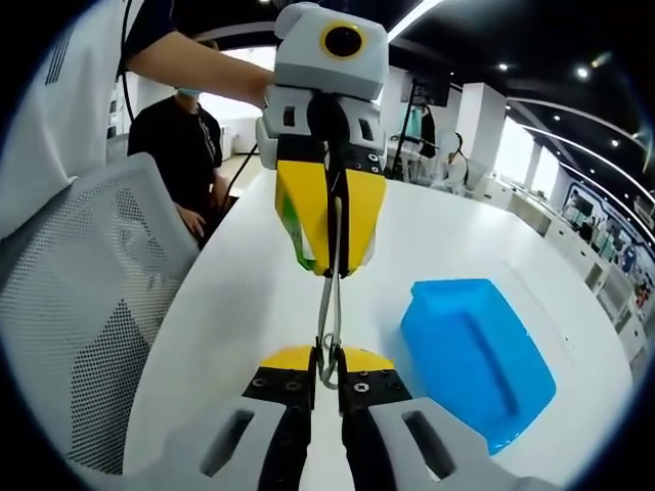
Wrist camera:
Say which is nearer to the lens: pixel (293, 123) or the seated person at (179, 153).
Pixel (293, 123).
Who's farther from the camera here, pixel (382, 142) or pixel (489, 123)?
Pixel (489, 123).
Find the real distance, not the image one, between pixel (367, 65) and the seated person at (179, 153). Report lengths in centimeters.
Around 86.6 centimetres.
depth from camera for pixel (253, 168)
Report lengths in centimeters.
Around 324.3 centimetres.
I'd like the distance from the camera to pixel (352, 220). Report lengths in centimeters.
Around 8.6 centimetres.
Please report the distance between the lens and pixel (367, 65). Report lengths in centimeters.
Around 10.4 centimetres.
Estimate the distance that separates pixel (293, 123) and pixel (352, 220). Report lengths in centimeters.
Around 6.5 centimetres.
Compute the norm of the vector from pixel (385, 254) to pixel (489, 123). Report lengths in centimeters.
Around 444.8 centimetres.
